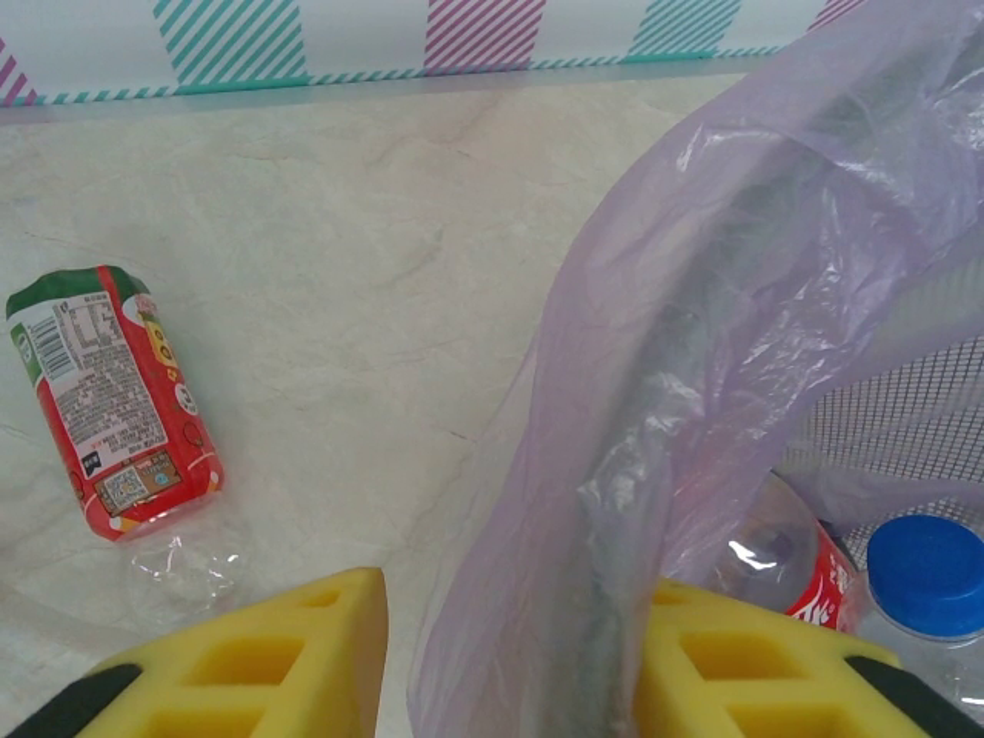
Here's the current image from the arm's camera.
Query: What's your best estimate of how long the red-and-green labelled bottle @ (116, 406) is? Tell me briefly.
Result: About 12.4 cm, I think.
Query: Estimate the true distance between the blue cap @ (926, 574) and the red-and-green labelled bottle @ (116, 406). Tell me briefly.
Result: Looks like 30.7 cm.
Query: i need the depth for the red label @ (823, 568)
Tell me briefly.
Result: Close to 21.0 cm.
